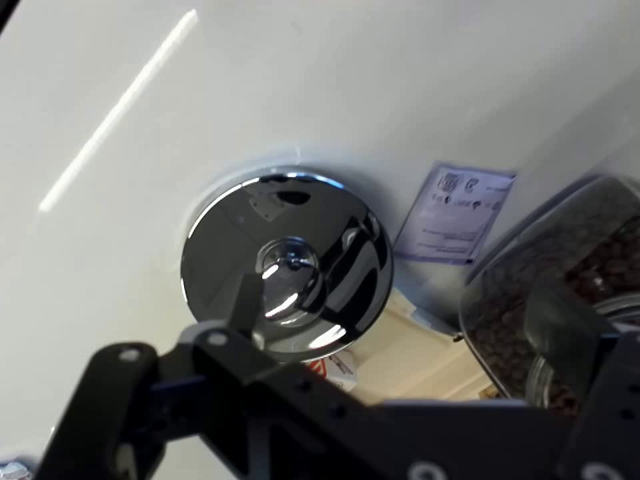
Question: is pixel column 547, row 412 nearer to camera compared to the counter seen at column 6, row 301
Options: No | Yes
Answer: Yes

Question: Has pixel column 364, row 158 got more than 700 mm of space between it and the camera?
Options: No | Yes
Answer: No

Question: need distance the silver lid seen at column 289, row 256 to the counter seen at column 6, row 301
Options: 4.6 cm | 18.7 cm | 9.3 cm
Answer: 18.7 cm

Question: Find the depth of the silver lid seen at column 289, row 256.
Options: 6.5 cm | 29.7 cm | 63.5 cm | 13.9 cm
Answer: 29.7 cm

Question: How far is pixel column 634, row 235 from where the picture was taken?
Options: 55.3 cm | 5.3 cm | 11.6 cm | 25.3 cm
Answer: 25.3 cm

